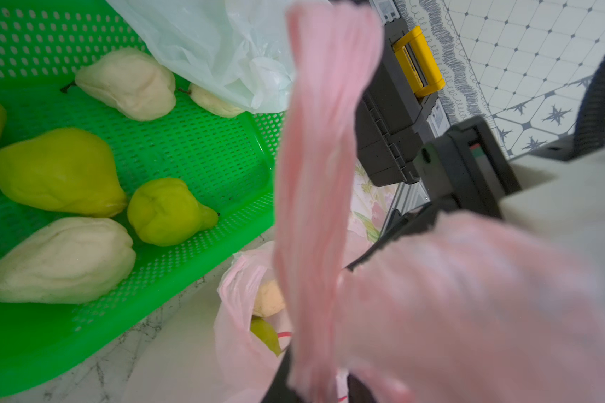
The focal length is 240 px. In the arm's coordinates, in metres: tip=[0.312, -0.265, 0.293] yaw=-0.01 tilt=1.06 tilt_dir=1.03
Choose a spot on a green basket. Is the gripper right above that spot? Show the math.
Green basket: pixel (58, 27)
Where the gripper would land: (177, 303)
Offset right in the image ≈ -0.156 m
Offset up in the image ≈ 0.220 m
Image right, in the arm's axes = (cos(yaw), sin(yaw)) = (cos(-0.01), sin(-0.01)) = (1.000, -0.010)
Image up, in the arm's axes = (-sin(yaw), cos(yaw)) = (0.010, 1.000)
Move = offset right × image right + offset up × image up = -0.156 × (1.000, -0.010) + 0.220 × (0.010, 1.000) = (-0.154, 0.222) m
New position = tip + move = (0.312, -0.265) + (-0.154, 0.222) = (0.158, -0.043) m
Length of the move = √((-0.154)² + 0.222²) = 0.270 m
Lined up (within 0.02 m)? 0.270 ≥ 0.02, so no
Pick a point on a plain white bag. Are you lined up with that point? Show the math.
Plain white bag: pixel (211, 29)
Where the gripper would land: (177, 303)
Offset right in the image ≈ -0.046 m (measured in the arm's xy plane; from this camera angle, the point appears right of the landing spot)
Offset up in the image ≈ 0.272 m
Image right, in the arm's axes = (cos(yaw), sin(yaw)) = (cos(-0.01), sin(-0.01)) = (1.000, -0.010)
Image up, in the arm's axes = (-sin(yaw), cos(yaw)) = (0.010, 1.000)
Move = offset right × image right + offset up × image up = -0.046 × (1.000, -0.010) + 0.272 × (0.010, 1.000) = (-0.043, 0.272) m
New position = tip + move = (0.312, -0.265) + (-0.043, 0.272) = (0.269, 0.007) m
Length of the move = √((-0.043)² + 0.272²) = 0.275 m
Lined up (within 0.02 m)? 0.275 ≥ 0.02, so no
